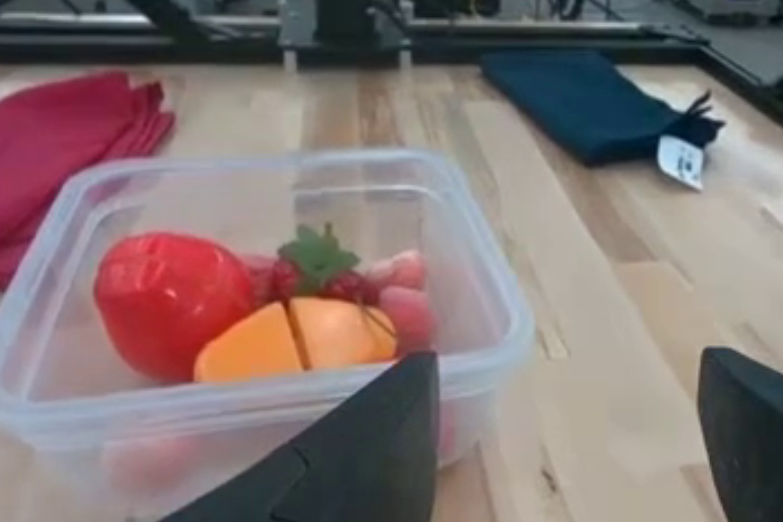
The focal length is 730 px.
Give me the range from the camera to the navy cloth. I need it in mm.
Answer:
~625 millimeters
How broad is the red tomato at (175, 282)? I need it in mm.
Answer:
~55 millimeters
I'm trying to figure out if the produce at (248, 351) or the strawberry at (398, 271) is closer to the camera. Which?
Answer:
the produce
